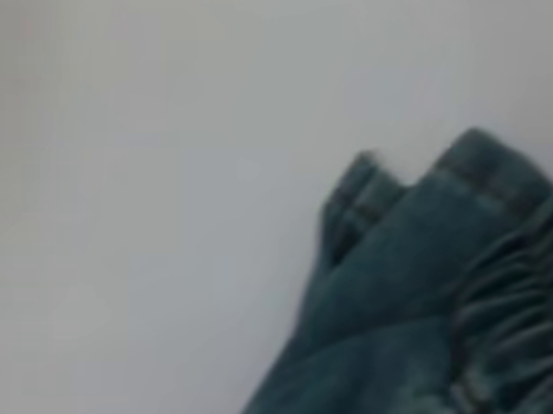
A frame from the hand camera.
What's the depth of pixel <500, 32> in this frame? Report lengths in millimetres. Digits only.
321
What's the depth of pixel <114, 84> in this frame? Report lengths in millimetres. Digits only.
315
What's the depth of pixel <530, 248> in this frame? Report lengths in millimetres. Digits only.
247
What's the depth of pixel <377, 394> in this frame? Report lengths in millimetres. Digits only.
234
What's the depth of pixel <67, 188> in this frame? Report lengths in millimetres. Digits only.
297
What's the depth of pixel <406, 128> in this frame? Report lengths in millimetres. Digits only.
304
